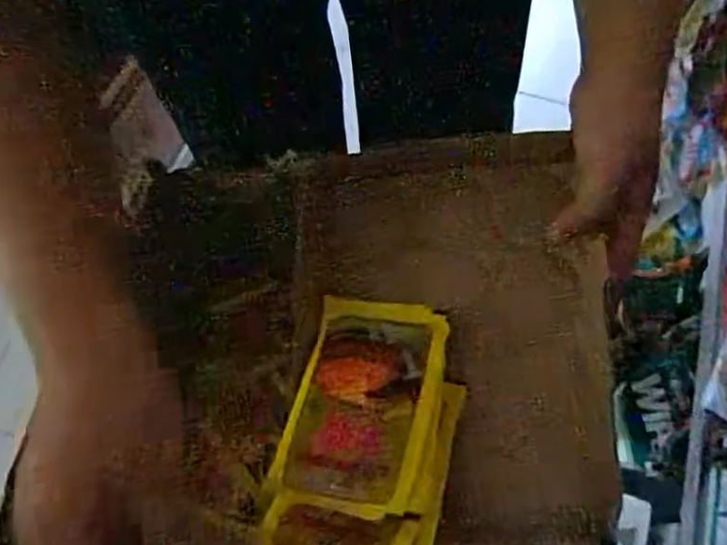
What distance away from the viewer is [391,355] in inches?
14.62

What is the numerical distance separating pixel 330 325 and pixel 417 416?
0.260 feet

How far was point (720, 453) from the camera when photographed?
53.5cm

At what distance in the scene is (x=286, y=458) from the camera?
1.163 ft

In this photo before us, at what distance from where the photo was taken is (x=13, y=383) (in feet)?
4.242

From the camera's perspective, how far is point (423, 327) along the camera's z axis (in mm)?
374

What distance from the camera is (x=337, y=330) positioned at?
15.22 inches

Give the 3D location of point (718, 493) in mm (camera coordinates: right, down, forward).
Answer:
(298, 184, 526)

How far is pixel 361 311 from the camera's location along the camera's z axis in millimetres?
389

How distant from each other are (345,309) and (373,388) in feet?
0.179

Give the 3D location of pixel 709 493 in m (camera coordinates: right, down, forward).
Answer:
(0.294, 0.186, 0.532)

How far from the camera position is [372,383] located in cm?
36.6

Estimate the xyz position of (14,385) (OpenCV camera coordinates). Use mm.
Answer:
(-681, 218, 1294)

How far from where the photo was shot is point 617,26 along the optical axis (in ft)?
1.595
